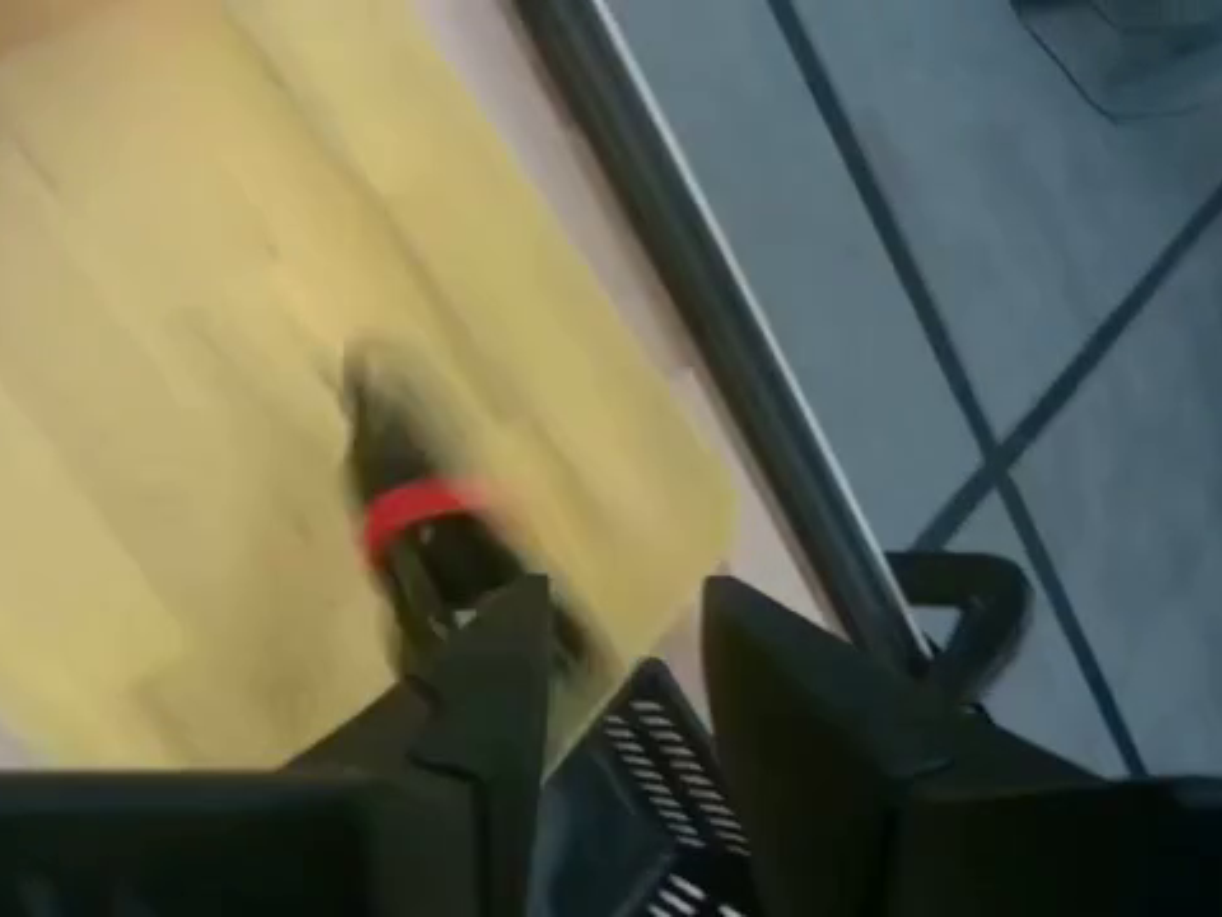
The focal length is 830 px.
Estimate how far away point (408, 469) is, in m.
0.283
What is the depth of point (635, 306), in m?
0.339
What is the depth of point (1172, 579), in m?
2.280
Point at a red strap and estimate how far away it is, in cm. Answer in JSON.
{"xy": [431, 497], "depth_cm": 28.6}
